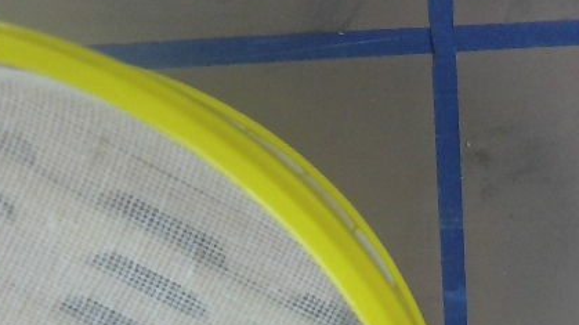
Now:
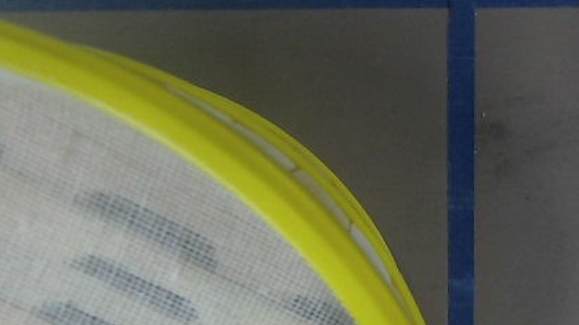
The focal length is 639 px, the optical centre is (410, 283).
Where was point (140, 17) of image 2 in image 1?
[165, 73]
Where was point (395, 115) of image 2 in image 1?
[390, 148]
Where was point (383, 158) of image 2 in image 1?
[380, 186]
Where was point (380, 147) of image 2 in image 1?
[377, 176]
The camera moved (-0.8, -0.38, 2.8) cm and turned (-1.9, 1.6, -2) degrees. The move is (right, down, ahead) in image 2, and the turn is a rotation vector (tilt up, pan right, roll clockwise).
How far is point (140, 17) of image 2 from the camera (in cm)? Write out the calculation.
In image 1: (165, 73)
Lens distortion: small
Corrected for the turn = (165, 73) rotated by (1.9, -1.6, 2) degrees = (149, 38)
Shift in y = 38 - 17 = 21 px
Pixels from centre = 38 - 283 = -245 px
Depth = (focal length * move down - pixels from centre * move ahead) / shift = (639 * (-0.38) - (-245) * 2.8) / 21 = (-242.82 - (-686)) / 21 = 443.18 / 21 = 21.1 cm
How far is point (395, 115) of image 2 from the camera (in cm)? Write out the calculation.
In image 1: (390, 148)
Lens distortion: small
Corrected for the turn = (390, 148) rotated by (1.9, -1.6, 2) degrees = (377, 125)
Shift in x = 377 - 395 = -18 px
Pixels from centre = 377 - 410 = -33 px
Depth = (focal length * move right - pixels from centre * move ahead) / shift = (639 * (-0.8) - (-33) * 2.8) / (-18) = (-511.2 - (-92.4)) / (-18) = -418.8 / (-18) = 23.3 cm
